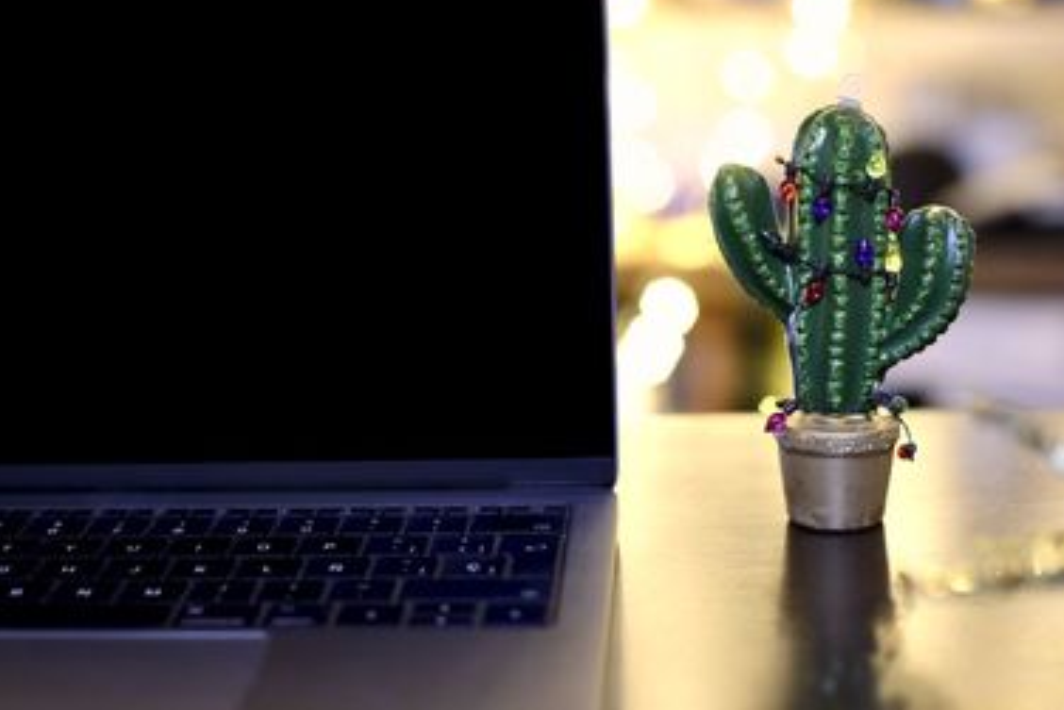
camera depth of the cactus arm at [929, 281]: 922 mm
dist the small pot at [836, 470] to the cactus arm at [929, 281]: 69 mm
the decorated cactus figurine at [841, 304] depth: 921 mm
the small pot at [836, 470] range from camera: 925 mm
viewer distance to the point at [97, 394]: 1004 mm
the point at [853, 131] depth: 908 mm
